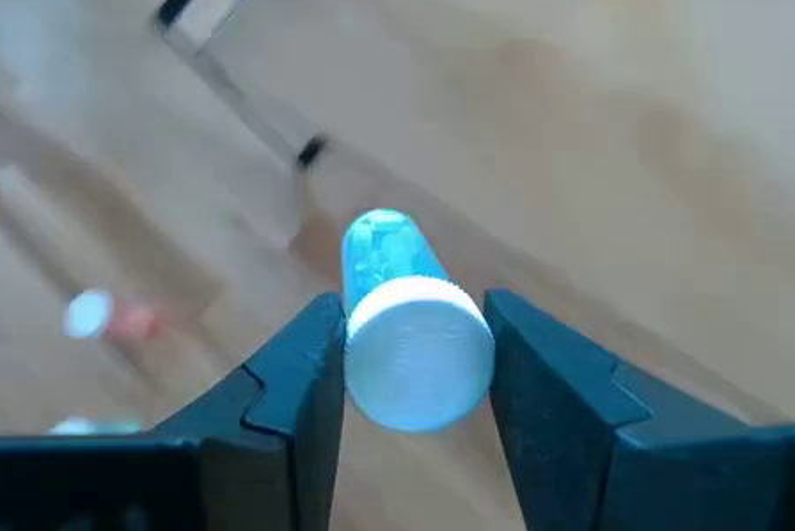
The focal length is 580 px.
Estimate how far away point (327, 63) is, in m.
0.26
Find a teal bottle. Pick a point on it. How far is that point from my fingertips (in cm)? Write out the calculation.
Where the fingertips would meet: at (421, 314), depth ~ 10.9 cm
Teal bottle: at (396, 313), depth ~ 9.2 cm
Forward = object depth - fingertip depth = 9.2 - 10.9 = -1.7 cm
Right of the fingertips ~ -0.6 cm
Down from the fingertips ~ -0.3 cm
Distance = sqrt(forward**2 + right**2 + down**2) = sqrt((-1.7)**2 + (-0.6)**2 + (-0.3)**2) = 1.8 cm
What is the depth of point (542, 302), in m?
0.21
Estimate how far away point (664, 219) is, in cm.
20.7
